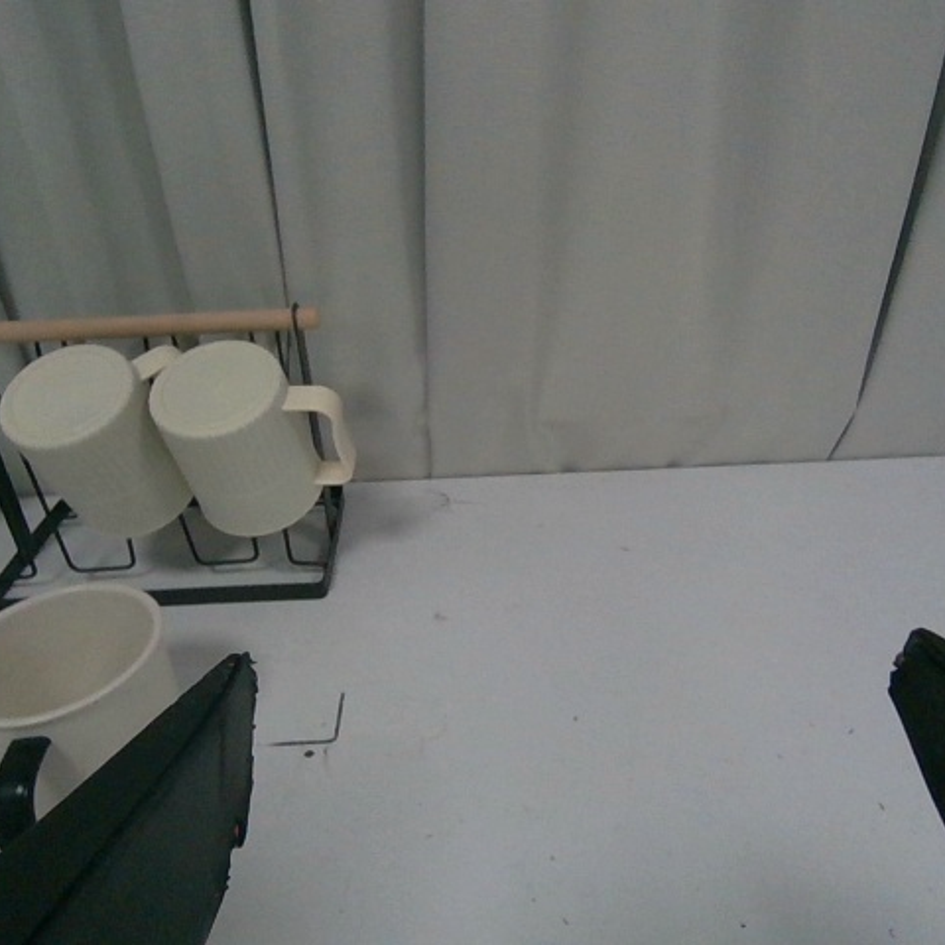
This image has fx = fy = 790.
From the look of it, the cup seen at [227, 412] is 425 millimeters from the camera.
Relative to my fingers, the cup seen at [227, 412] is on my left.
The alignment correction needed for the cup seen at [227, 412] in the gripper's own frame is 146 millimeters left and 110 millimeters down.
